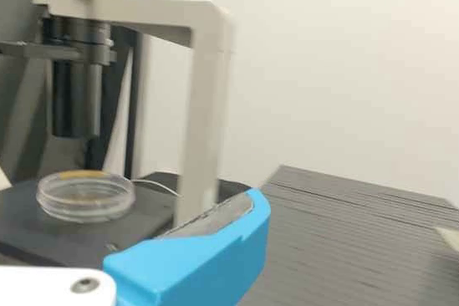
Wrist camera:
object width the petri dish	0.09 metres
